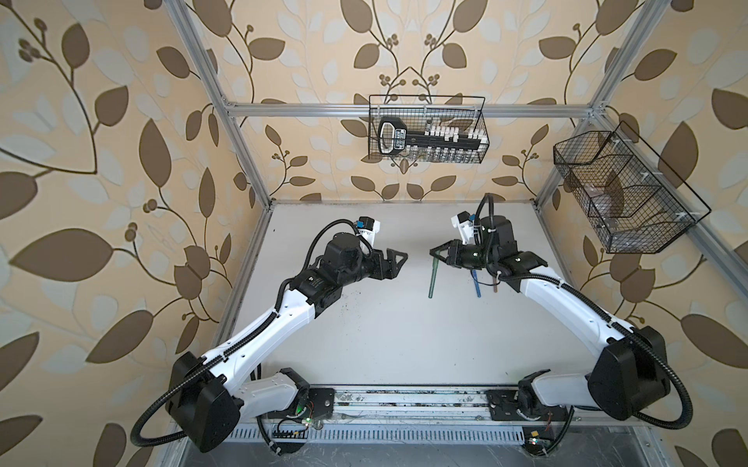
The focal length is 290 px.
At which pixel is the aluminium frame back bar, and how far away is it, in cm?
(232, 110), 93.0 cm
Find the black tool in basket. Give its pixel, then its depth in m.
(394, 137), 0.847 m
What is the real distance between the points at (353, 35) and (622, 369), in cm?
92.5
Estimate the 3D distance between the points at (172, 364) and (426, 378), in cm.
60.1
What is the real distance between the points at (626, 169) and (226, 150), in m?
1.228
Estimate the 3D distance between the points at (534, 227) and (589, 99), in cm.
47.3
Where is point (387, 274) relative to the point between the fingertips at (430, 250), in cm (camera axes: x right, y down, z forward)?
-12.2, 4.7, -13.5
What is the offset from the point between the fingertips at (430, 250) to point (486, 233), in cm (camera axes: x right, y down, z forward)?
9.8, -5.0, -16.8
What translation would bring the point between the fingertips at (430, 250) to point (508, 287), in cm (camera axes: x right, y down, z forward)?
13.7, 6.4, -19.4
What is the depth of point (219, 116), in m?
0.939
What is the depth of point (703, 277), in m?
0.638
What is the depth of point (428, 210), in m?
1.219
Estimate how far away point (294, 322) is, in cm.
50.3
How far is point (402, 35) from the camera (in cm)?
78.7
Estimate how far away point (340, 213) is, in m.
1.204
